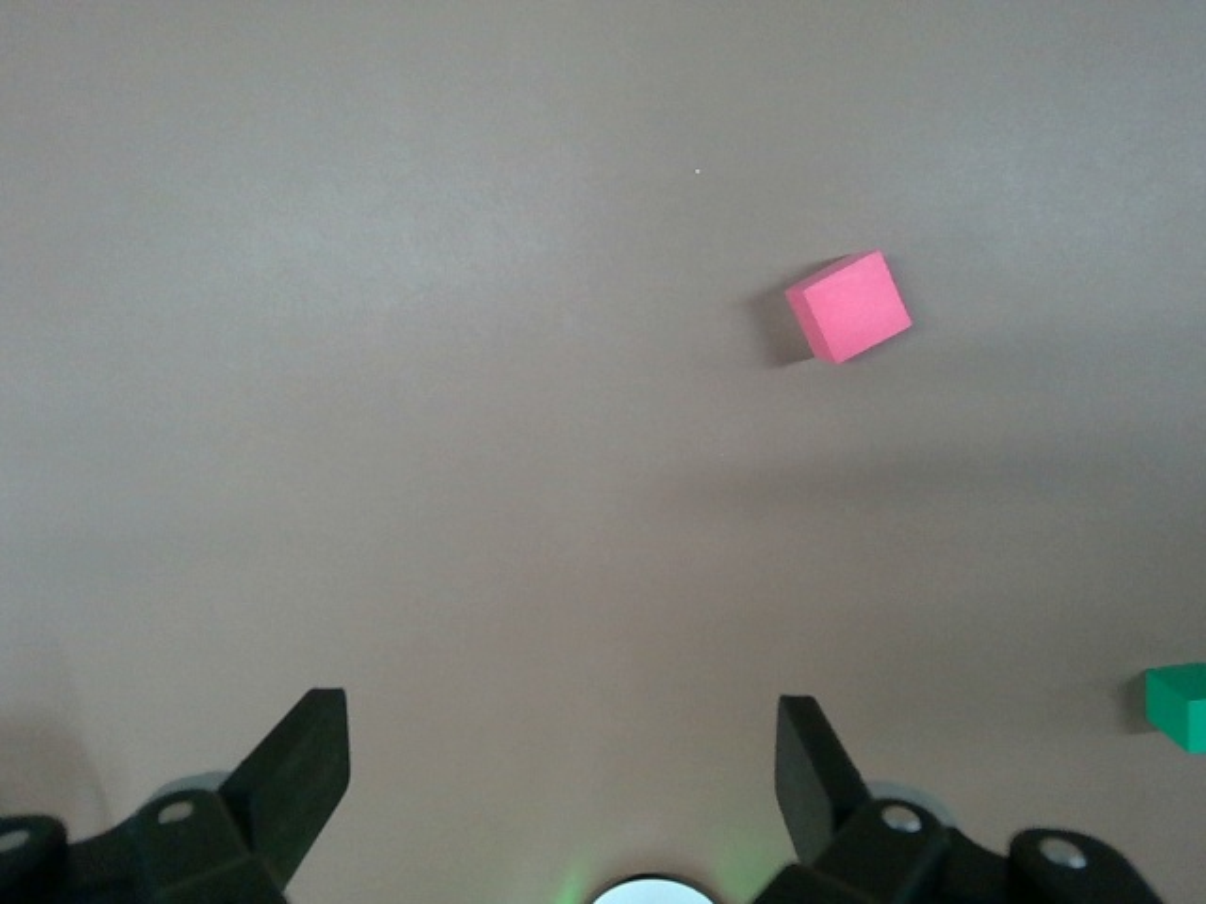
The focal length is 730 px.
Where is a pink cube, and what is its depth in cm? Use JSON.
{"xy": [848, 306], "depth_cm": 51.2}
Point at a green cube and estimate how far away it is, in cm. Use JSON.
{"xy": [1174, 686], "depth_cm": 61.2}
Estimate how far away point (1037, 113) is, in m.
0.536
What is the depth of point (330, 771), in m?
0.145
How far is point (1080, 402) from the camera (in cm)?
58.3
